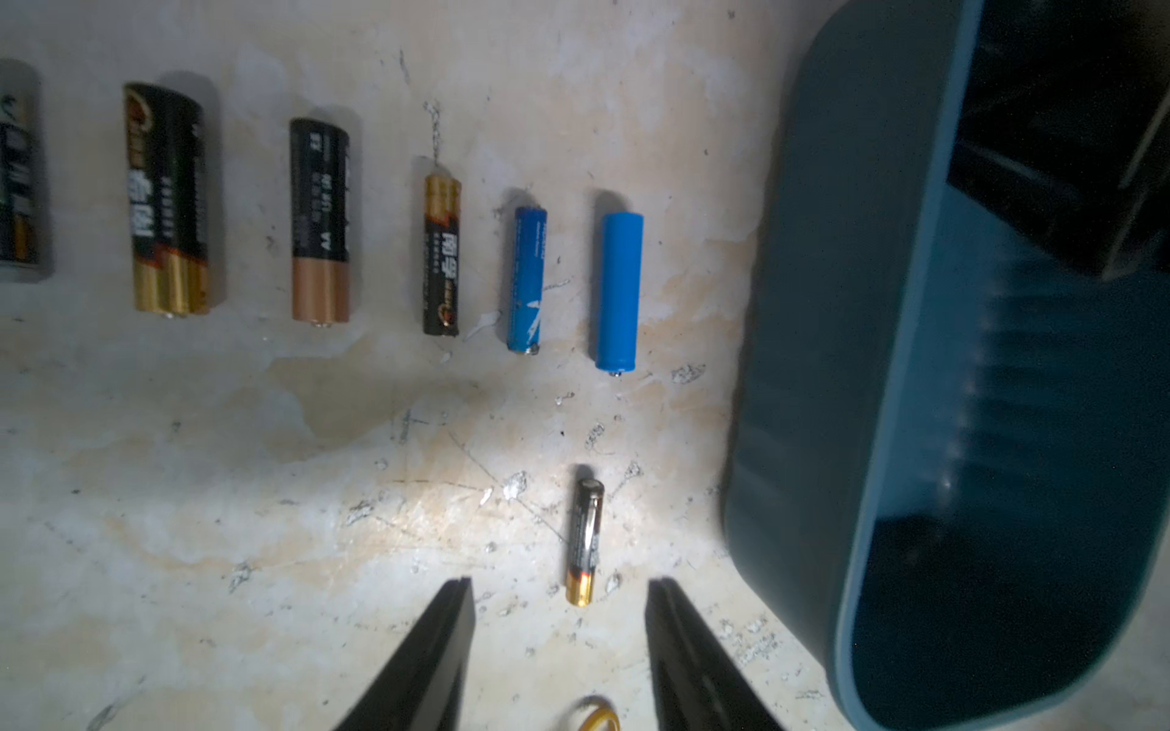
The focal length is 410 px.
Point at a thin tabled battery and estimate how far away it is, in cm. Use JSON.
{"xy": [586, 539], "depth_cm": 14.7}
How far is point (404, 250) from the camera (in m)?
0.124
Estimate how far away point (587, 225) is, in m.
0.140
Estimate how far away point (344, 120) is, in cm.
11.5
